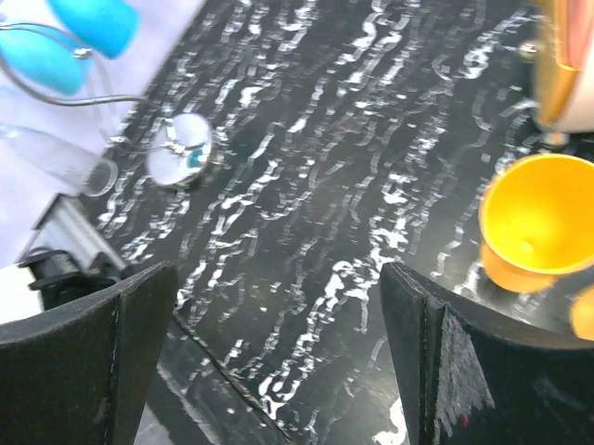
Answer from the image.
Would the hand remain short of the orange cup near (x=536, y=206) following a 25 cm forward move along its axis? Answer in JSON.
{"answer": false}

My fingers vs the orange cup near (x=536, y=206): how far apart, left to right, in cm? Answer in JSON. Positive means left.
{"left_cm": -20.7}

